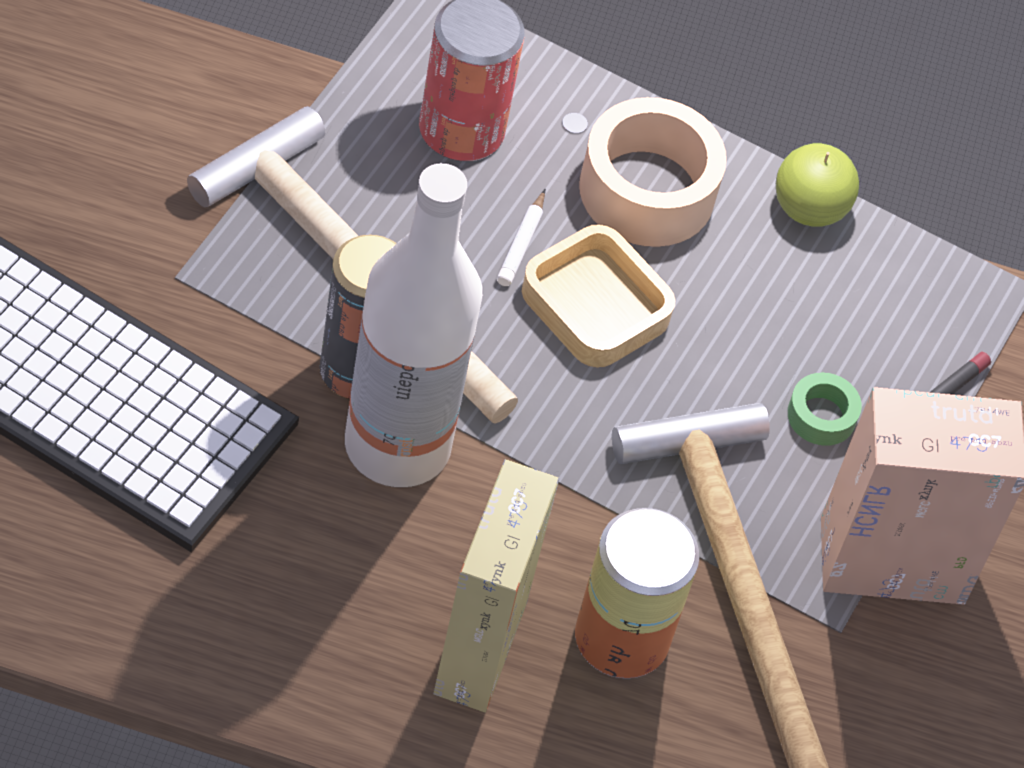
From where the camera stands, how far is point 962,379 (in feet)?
7.323

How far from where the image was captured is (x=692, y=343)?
223.4cm

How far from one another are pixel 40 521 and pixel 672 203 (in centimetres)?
52.0

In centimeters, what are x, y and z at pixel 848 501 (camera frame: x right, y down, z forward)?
(22.8, 8.0, 207.0)

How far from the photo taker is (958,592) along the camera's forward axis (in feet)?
6.966

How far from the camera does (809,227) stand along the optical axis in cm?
230.7

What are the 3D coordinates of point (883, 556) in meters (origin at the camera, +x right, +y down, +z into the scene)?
(0.254, 0.118, 2.086)

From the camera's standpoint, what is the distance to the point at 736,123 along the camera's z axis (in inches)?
136.10

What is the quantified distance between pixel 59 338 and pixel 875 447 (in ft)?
1.909

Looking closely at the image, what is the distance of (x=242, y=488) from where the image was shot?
6.925 feet

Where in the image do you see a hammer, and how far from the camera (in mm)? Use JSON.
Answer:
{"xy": [733, 553], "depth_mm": 2108}

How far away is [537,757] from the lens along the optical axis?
2.031 meters

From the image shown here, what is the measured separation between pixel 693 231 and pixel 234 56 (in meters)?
0.377

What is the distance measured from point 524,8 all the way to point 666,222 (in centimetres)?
130.0

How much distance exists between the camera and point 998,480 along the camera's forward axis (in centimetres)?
200.2

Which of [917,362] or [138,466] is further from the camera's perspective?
[917,362]
